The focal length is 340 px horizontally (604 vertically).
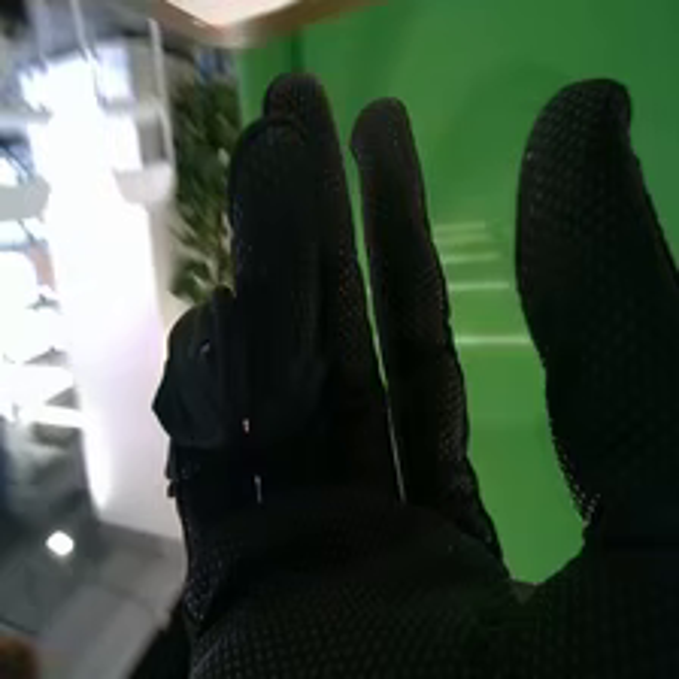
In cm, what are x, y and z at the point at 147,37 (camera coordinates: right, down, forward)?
(-127.6, -109.8, 221.2)

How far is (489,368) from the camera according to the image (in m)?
1.170

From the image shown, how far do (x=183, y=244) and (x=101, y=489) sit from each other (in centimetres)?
149.6

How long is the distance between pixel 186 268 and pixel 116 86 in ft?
2.757

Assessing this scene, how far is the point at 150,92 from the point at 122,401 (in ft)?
4.704

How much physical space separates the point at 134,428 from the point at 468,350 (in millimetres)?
2748

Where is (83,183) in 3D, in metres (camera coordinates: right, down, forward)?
(-1.961, -0.654, 2.564)

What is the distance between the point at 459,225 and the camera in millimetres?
1134

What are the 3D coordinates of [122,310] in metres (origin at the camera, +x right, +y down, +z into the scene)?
(-1.735, -0.117, 2.680)

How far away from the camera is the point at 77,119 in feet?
7.717

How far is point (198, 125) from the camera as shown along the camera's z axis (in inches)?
104.37

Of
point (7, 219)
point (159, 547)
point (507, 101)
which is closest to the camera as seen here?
point (507, 101)

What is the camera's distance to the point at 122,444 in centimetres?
288.0

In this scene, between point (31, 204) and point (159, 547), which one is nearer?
point (31, 204)

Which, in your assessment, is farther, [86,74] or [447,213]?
[86,74]

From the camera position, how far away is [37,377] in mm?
3870

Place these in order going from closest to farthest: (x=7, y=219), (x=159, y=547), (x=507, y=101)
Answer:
(x=507, y=101)
(x=7, y=219)
(x=159, y=547)

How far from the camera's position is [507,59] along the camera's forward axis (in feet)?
3.367

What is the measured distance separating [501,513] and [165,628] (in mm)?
2620

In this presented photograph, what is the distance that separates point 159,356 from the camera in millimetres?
2676

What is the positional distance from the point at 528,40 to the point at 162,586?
3.162 meters

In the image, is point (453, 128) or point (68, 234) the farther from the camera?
point (68, 234)

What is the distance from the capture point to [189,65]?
2.566 metres
